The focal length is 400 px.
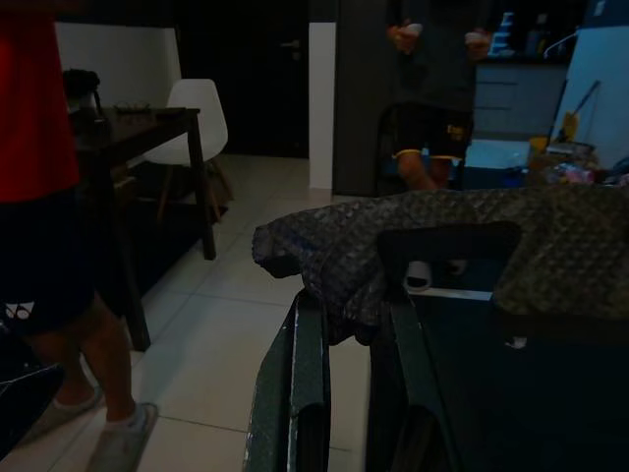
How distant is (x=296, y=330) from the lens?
85 millimetres

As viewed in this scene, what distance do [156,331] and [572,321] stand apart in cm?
141.8

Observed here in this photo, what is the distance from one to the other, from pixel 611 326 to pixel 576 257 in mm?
18

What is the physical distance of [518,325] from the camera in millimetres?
96

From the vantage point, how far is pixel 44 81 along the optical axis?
0.655 m

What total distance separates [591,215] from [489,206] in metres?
0.022

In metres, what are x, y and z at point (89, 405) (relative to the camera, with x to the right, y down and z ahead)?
(-0.592, 0.454, 1.058)

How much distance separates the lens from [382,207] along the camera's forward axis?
0.338 feet

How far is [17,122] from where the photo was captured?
632mm

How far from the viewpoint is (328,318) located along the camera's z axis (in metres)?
0.098

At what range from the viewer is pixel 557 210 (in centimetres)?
9.7

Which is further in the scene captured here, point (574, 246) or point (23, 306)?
point (23, 306)

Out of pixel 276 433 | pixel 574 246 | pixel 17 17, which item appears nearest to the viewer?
pixel 276 433

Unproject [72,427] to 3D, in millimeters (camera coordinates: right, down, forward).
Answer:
(-628, 503, 1042)

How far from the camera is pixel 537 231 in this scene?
97mm

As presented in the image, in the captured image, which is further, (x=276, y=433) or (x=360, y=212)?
(x=360, y=212)

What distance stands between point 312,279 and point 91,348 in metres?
0.922

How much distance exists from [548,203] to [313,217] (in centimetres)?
6.0

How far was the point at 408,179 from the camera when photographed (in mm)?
1460

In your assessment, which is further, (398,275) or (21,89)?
(21,89)

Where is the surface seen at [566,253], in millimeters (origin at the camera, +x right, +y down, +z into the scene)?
(59, 5, 94)

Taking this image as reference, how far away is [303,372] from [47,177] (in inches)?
30.25

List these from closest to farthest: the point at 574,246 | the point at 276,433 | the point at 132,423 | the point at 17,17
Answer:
the point at 276,433
the point at 574,246
the point at 17,17
the point at 132,423
